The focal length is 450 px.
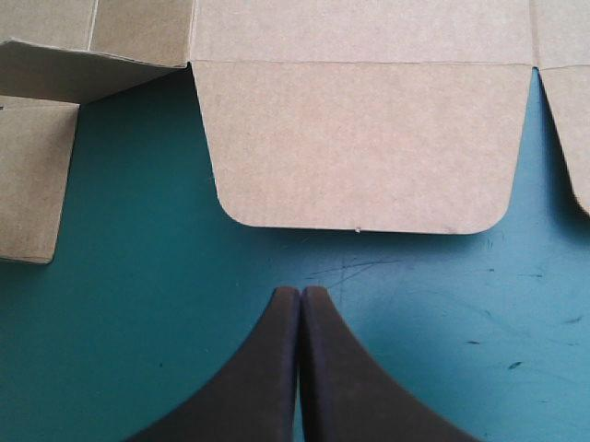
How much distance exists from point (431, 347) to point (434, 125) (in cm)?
10.3

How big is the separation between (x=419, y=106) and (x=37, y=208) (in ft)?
0.759

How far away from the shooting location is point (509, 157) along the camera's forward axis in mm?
201

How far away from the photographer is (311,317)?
0.100m

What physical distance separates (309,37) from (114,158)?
138 mm

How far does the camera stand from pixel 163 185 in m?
0.268

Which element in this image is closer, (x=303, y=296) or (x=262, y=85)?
(x=303, y=296)

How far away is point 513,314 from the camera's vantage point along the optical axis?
0.209m

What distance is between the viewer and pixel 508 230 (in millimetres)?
218

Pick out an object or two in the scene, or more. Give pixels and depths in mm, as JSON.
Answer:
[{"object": "box", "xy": [32, 180], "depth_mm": 287}]

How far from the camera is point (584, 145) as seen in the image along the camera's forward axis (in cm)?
21.1

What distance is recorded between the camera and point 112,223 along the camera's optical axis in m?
0.270

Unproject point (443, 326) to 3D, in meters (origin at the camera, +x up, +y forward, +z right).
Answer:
(-0.059, 0.214, 0.070)

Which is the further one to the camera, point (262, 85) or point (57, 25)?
point (57, 25)

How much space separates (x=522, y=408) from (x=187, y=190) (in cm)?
19.8

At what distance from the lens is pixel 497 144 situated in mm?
204

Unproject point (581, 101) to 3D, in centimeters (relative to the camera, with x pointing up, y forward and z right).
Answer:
(4.7, 21.9, 13.7)
